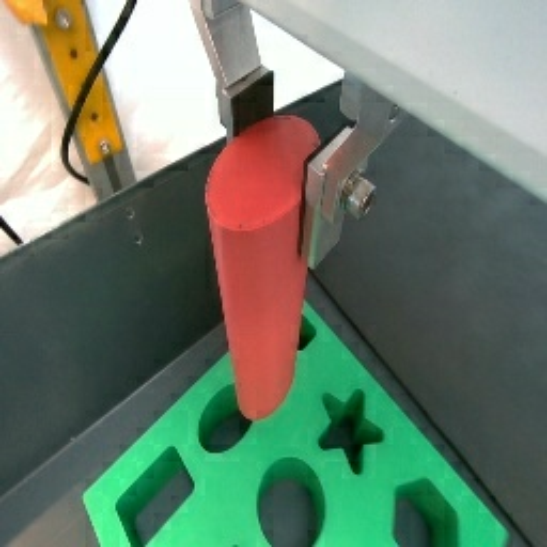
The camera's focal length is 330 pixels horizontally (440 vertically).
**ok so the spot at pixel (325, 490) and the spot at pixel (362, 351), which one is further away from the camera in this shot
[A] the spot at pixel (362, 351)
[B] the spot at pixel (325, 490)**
A

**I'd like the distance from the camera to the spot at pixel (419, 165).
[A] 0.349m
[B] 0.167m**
A

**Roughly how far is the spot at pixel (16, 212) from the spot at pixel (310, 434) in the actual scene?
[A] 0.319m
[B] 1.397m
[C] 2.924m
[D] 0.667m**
A

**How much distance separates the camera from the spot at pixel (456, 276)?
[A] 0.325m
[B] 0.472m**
A

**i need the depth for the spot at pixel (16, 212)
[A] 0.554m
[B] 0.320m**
B

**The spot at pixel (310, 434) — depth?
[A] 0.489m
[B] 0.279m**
B

